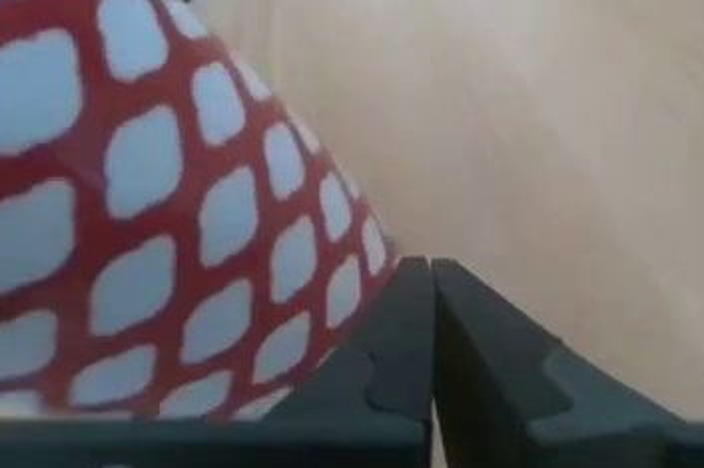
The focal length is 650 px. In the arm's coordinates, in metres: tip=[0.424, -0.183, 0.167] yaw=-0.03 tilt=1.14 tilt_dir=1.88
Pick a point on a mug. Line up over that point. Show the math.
Mug: pixel (54, 230)
Going straight down, the gripper lands at: (501, 363)
Error right in the image: about -0.019 m
Error up in the image: about -0.009 m, ignoring height (the point only appears above the landing spot because of the viewpoint)
Image right, in the arm's axes = (cos(yaw), sin(yaw)) = (cos(-0.03), sin(-0.03)) = (1.000, -0.030)
Image up, in the arm's axes = (-sin(yaw), cos(yaw)) = (0.030, 1.000)
Move = error right * image right + error up * image up = -0.019 * (1.000, -0.030) + (-0.009) * (0.030, 1.000) = (-0.019, -0.008) m
Goal = tip + move = (0.424, -0.183) + (-0.019, -0.008) = (0.405, -0.191) m
Distance to move = sqrt((-0.019)^2 + (-0.008)^2) = 0.021 m
Already lined up (within 0.02 m)? 0.021 >= 0.02, so no
